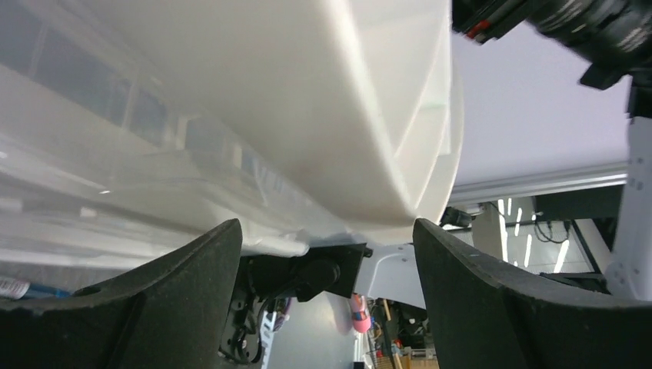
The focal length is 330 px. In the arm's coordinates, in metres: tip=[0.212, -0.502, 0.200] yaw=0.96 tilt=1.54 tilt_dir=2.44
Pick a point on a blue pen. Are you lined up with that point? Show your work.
Blue pen: pixel (17, 288)
Where the gripper would land if lowered straight down: (47, 276)
Gap right in the image ≈ -0.012 m
Gap up in the image ≈ -0.011 m
Image right, in the arm's axes = (cos(yaw), sin(yaw)) = (cos(0.96), sin(0.96)) = (0.574, 0.819)
Image up, in the arm's axes = (-sin(yaw), cos(yaw)) = (-0.819, 0.574)
Move = gap right × image right + gap up × image up = -0.012 × (0.574, 0.819) + (-0.011) × (-0.819, 0.574) = (0.002, -0.016) m
Target = tip + move = (0.212, -0.502) + (0.002, -0.016) = (0.214, -0.518) m
Distance to move = √(0.002² + (-0.016)²) = 0.016 m
Lined up (within 0.02 m)? 0.016 < 0.02, so yes
